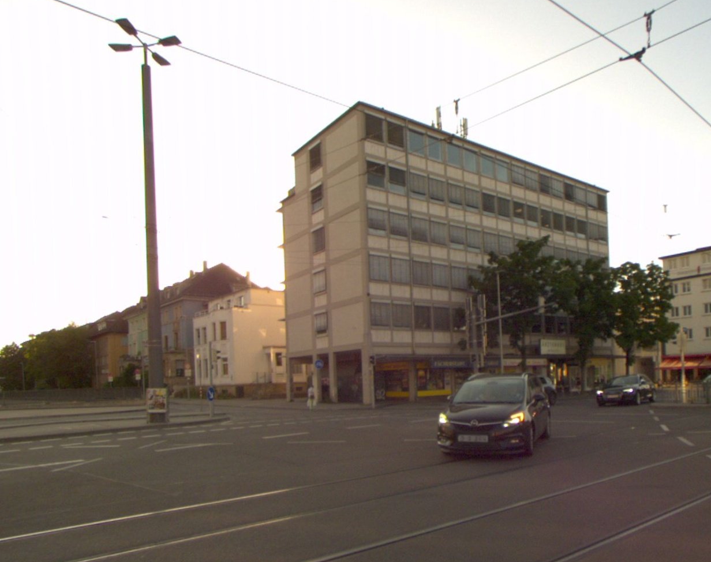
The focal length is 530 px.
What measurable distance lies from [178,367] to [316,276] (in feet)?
119

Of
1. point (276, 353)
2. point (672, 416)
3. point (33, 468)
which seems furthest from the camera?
point (276, 353)

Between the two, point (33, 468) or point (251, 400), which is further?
point (251, 400)

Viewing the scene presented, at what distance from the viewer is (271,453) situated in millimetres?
11937

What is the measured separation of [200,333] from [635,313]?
46.4m

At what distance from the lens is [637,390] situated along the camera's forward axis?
71.8 feet

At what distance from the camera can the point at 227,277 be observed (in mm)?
77509

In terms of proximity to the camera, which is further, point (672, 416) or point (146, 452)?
point (672, 416)

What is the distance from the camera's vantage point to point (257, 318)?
185 ft

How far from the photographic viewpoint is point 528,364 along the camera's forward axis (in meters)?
39.5

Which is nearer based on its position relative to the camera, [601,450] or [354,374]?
[601,450]

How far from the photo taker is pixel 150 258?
66.8 feet

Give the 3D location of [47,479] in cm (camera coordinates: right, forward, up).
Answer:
(-568, 1004, -371)

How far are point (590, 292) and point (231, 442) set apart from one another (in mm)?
32387

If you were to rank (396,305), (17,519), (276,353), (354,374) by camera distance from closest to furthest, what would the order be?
(17,519) < (396,305) < (354,374) < (276,353)

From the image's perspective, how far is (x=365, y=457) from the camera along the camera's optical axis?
10.7m

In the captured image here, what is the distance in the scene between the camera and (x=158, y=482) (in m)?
9.19

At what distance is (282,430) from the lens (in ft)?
55.8

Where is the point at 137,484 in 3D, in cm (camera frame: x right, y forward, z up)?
(-373, 911, -352)

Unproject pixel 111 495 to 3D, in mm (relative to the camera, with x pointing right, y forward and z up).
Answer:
(-3791, 8291, -3366)

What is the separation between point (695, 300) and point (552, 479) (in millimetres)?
63259

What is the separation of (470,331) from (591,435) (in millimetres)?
21207

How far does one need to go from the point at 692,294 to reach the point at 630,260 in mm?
24318
